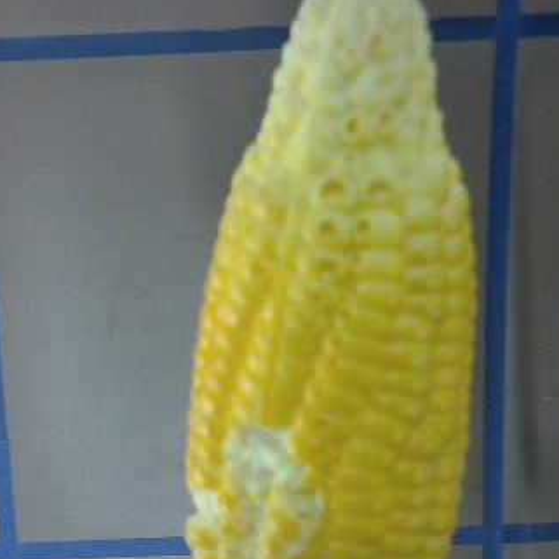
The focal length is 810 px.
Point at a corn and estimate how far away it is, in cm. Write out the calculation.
Position in the image: (328, 418)
Endpoints: (199, 334), (472, 353)
Apparent size = sqrt((472 - 199)^2 + (353 - 334)^2) = 274 px
True size ≈ 4.3 cm
Distance = focal length * true size / apparent size = 810 * 4.3 / 274 = 12.7 cm
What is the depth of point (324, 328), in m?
0.118
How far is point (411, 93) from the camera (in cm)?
11.6
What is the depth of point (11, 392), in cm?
39.2
